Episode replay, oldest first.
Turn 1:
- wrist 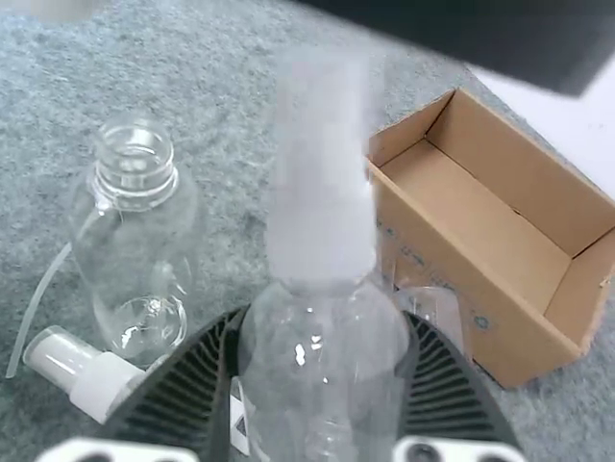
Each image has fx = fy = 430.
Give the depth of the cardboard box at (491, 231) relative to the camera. Around 30.4 cm.
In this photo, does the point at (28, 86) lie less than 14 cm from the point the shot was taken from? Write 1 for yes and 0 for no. 0
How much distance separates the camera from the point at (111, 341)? Around 17.9 cm.
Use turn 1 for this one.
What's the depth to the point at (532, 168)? Around 30.4 cm.
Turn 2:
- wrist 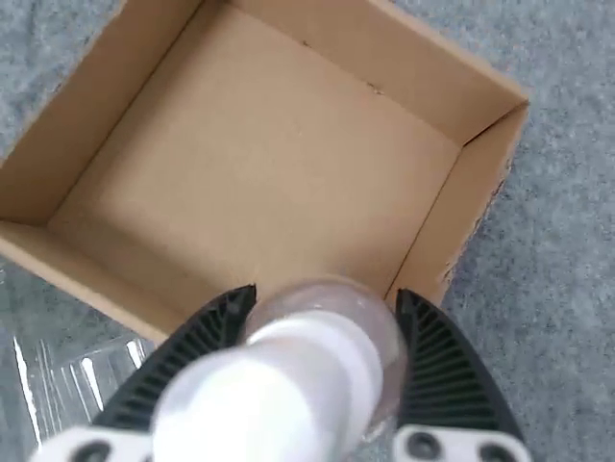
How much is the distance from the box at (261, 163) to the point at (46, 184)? Around 9.5 cm.
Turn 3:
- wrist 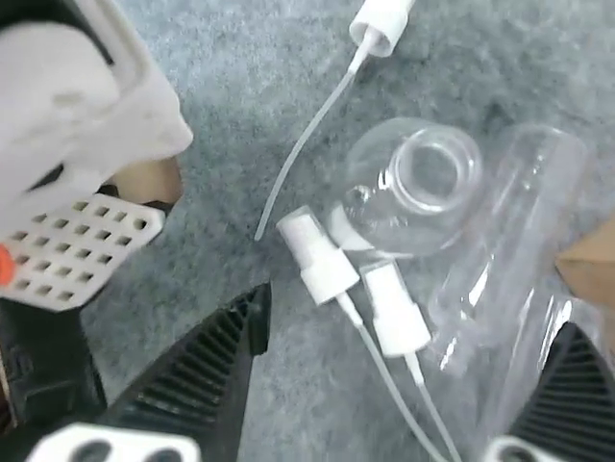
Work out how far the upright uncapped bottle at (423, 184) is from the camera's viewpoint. Around 20.4 cm.
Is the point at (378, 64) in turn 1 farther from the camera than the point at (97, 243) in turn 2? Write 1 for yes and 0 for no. 1
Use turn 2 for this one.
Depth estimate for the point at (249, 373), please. Around 6.7 cm.
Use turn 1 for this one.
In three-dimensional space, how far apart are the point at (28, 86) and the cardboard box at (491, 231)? Around 30.3 cm.
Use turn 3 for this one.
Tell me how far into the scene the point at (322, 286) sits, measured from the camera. Around 19.2 cm.
